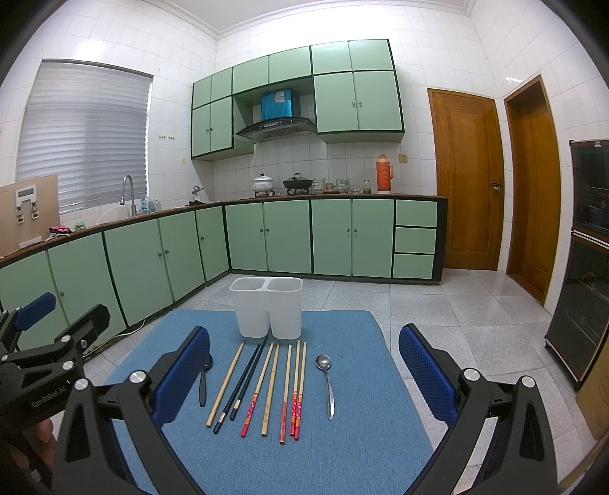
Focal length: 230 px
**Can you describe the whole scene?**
This is a kitchen with pale green cabinets, white tiled walls and two brown wooden doors. In the foreground, chopsticks and spoons are laid out on a blue surface in front of a white holder, with black and blue gripper parts on either side. Pots and an orange-red flask stand on the counter at the back.

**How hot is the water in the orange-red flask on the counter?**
I can't tell from the photo how hot it is, or even whether there is water inside.

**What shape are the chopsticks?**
They are long, thin and straight.

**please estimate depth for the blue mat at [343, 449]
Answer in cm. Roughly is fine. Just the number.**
22

